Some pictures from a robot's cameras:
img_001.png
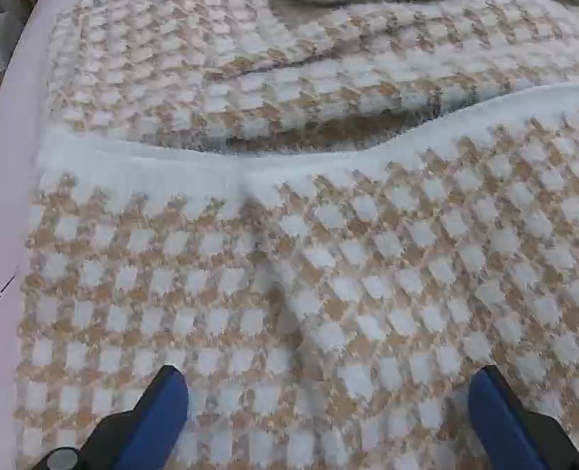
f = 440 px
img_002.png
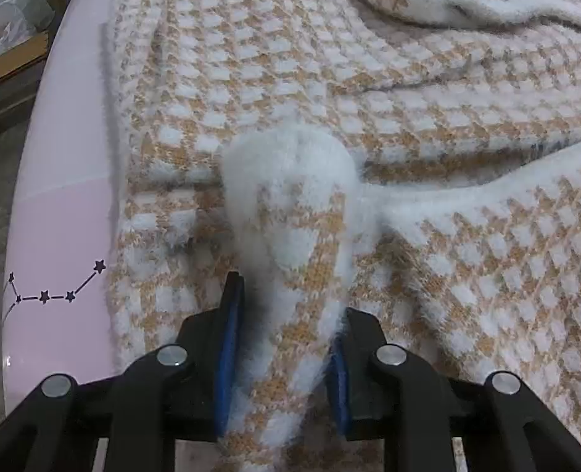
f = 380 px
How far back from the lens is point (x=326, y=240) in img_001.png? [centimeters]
13.2
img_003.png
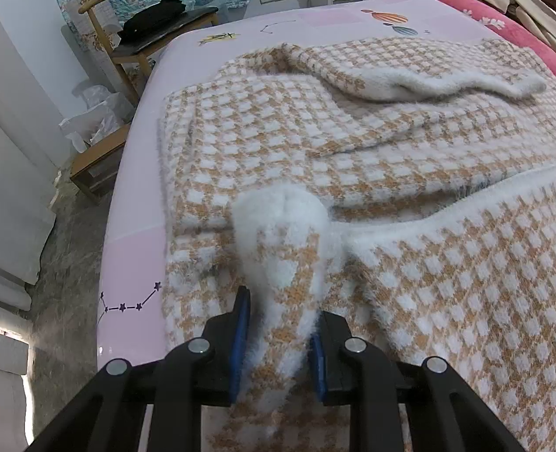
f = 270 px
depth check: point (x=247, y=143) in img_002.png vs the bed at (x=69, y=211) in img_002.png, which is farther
bed at (x=69, y=211) in img_002.png
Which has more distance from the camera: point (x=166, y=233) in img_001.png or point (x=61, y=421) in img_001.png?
point (x=166, y=233) in img_001.png
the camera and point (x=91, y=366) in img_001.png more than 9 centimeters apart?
Yes.
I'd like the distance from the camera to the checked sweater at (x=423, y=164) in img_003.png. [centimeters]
11.8
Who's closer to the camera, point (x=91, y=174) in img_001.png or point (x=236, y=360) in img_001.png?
point (x=236, y=360) in img_001.png
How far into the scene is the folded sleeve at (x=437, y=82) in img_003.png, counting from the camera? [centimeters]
14.0
